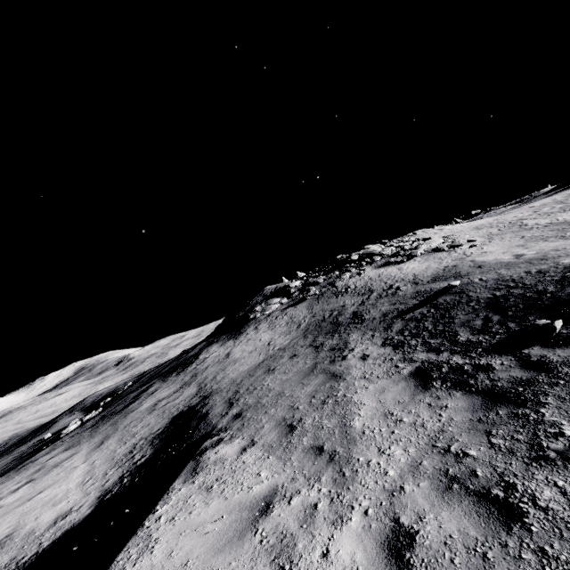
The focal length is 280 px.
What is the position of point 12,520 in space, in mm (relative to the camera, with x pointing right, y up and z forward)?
(-7434, -6416, 7762)

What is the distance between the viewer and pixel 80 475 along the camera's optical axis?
9.28 metres

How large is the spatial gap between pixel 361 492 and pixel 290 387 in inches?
203

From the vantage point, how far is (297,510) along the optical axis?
147 inches

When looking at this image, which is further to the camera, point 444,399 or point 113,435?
point 113,435

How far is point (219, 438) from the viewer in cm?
731

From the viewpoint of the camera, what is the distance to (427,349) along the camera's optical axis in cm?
750

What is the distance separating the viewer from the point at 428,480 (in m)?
3.48

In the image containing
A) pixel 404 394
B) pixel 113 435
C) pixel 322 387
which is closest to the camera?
pixel 404 394

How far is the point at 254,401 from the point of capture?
9.16 meters

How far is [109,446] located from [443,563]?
11.9 metres

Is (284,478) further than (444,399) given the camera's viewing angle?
No

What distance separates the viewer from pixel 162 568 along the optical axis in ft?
11.0

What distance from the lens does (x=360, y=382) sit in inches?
273

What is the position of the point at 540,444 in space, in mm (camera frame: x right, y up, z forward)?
(2964, -1857, 3311)

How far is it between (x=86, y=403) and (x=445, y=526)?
261ft

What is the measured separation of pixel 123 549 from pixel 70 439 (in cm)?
1198

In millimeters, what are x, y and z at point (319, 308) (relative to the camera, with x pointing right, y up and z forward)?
(2175, -1497, 18078)

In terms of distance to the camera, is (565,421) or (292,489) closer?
(565,421)

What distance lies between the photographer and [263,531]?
11.6ft

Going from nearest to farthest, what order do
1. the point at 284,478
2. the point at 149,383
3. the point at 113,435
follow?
the point at 284,478, the point at 113,435, the point at 149,383

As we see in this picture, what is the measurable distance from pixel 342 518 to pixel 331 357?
6510 mm

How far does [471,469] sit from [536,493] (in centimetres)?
67
